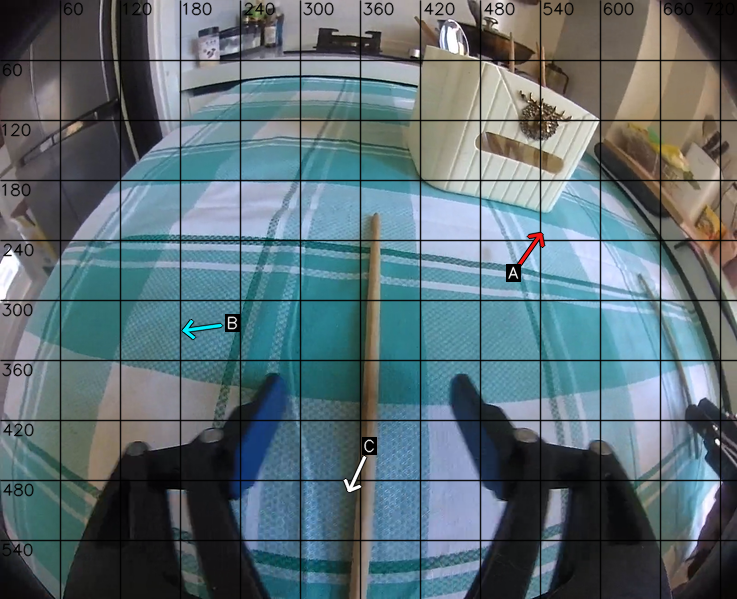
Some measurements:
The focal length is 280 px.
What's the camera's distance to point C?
10.2 cm
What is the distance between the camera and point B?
13.2 cm
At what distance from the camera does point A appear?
22.5 cm
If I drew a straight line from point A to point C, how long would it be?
25.5 cm
